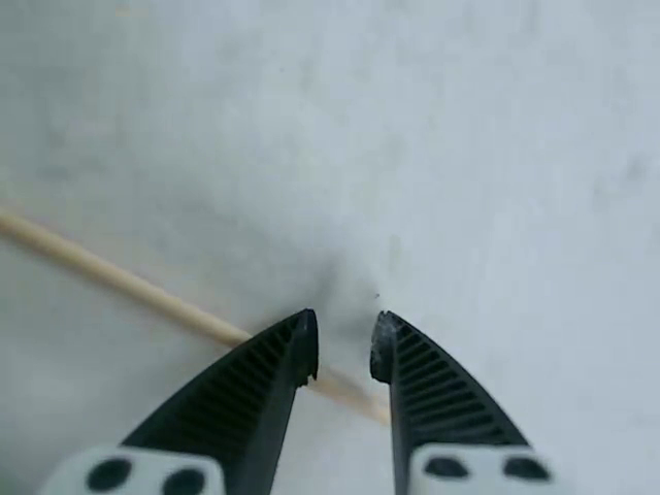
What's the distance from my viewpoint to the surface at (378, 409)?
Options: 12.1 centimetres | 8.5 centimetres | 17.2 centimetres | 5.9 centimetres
17.2 centimetres
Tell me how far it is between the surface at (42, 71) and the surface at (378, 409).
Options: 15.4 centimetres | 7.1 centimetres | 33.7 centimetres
15.4 centimetres
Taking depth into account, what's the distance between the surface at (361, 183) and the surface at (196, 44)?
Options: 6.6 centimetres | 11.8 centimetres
6.6 centimetres
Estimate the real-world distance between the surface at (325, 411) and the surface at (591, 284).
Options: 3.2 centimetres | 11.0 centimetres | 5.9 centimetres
11.0 centimetres
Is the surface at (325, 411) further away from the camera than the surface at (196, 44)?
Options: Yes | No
Yes
